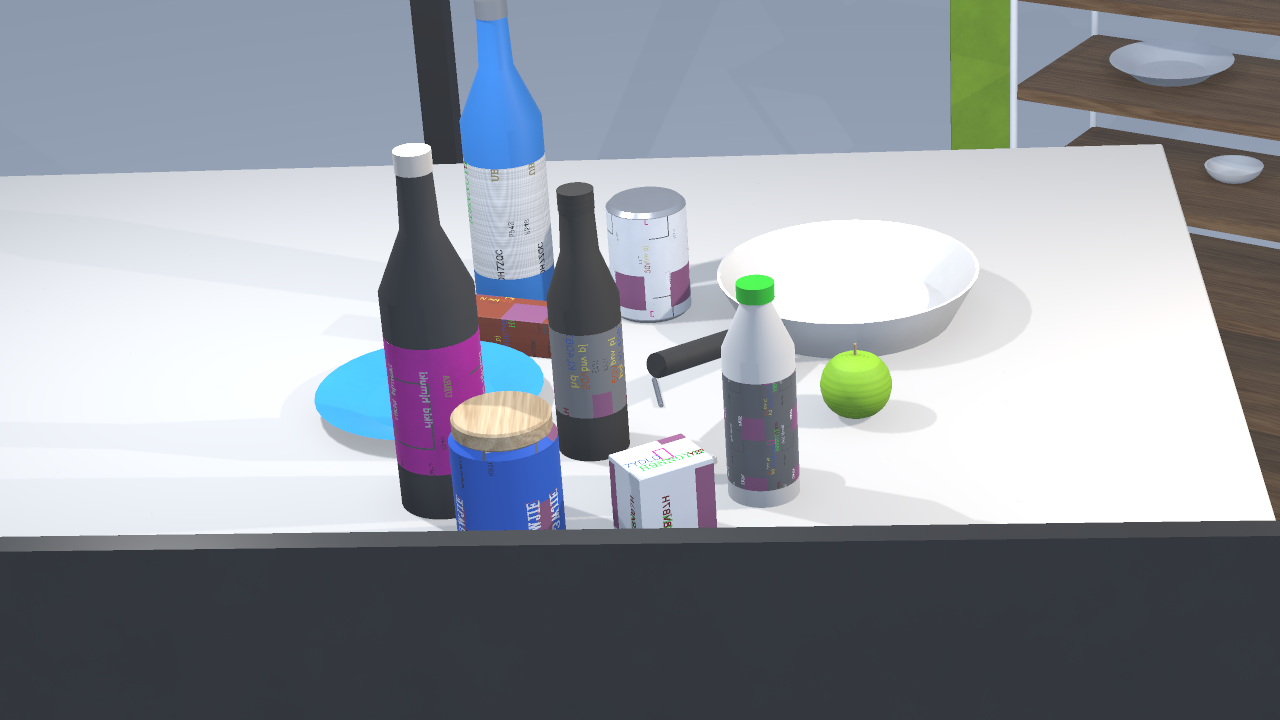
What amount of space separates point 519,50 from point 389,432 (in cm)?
354.1

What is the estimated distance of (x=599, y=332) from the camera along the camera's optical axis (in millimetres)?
2019

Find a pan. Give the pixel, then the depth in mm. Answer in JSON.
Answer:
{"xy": [845, 288], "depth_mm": 2345}

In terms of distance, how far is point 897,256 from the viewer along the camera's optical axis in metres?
2.37

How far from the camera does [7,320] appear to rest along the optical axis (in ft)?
7.90

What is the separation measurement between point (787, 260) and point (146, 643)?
89.8 cm

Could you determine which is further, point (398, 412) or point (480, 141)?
point (480, 141)

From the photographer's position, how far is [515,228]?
2300 mm

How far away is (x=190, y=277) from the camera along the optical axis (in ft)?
8.12

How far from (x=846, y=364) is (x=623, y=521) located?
0.27 metres

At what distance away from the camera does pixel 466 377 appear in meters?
1.95

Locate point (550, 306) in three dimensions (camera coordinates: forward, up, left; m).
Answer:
(2.024, 0.043, 0.073)

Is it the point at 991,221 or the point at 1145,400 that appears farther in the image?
the point at 991,221

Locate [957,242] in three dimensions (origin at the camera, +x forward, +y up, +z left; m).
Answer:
(2.323, 0.110, -0.296)

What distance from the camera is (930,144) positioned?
16.012 ft

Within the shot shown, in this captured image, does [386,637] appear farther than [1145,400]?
No

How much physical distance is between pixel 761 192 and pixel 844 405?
1.811ft

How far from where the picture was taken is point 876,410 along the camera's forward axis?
209.1 cm
